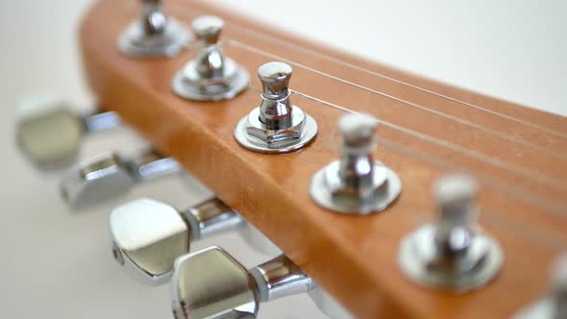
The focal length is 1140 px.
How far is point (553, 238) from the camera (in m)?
0.158
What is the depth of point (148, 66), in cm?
22.5
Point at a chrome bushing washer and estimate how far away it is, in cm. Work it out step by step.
Pixel: (447, 279)
Edges: (398, 257), (501, 267)
Size in the image = √((501 - 398)² + (267 - 257)²) = 103 px
True size ≈ 1.4 cm
Depth = focal length × true size / size in the image = 1140 × 1.4 / 103 = 15.5 cm
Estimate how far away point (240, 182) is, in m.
0.185
